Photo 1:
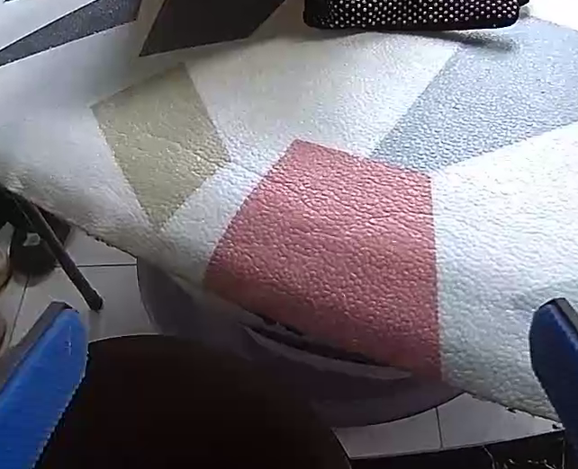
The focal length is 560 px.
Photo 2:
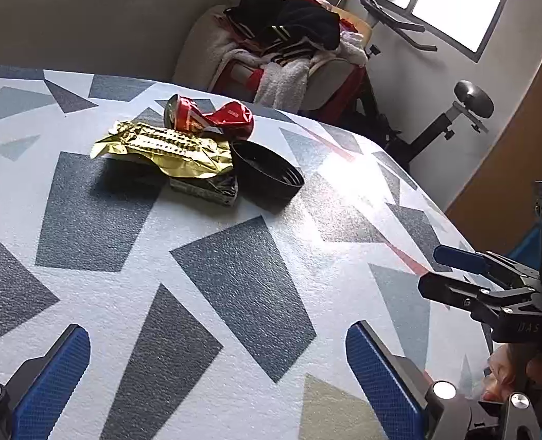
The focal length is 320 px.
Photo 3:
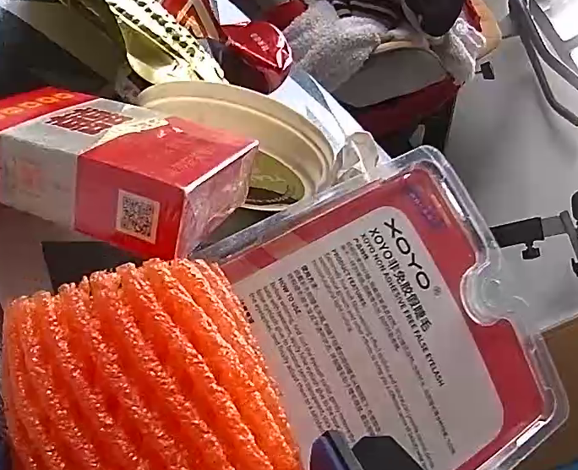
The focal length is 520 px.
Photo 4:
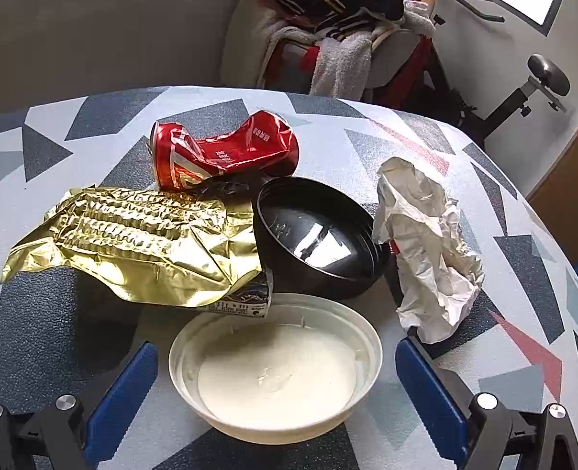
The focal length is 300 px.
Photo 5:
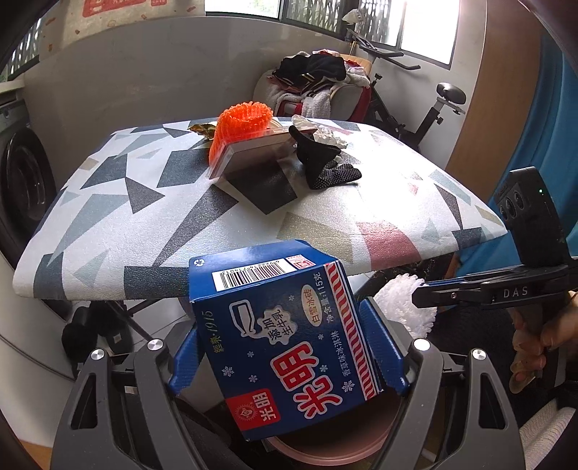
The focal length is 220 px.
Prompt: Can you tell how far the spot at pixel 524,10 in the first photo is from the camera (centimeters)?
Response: 25.4

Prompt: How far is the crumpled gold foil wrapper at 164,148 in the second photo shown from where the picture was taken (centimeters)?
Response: 27.7

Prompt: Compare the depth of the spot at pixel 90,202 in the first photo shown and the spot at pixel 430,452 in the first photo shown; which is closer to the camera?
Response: spot at pixel 90,202 in the first photo shown

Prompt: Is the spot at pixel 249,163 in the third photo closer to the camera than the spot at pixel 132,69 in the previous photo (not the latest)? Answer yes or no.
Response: yes

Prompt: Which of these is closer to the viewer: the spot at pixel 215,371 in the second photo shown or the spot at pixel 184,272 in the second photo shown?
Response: spot at pixel 215,371 in the second photo shown

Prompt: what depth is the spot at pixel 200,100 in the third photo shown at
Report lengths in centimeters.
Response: 19.3

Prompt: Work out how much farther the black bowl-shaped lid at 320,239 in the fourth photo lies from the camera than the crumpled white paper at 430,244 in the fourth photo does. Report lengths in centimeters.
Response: 3.4

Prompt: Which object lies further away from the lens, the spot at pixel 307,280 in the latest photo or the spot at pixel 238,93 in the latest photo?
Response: spot at pixel 238,93 in the latest photo

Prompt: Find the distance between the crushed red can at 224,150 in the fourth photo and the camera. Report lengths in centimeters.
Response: 20.7

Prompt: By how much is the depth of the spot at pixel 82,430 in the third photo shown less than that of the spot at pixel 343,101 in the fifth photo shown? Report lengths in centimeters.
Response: 90.7

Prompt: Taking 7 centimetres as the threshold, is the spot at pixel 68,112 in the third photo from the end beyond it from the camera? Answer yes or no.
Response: yes

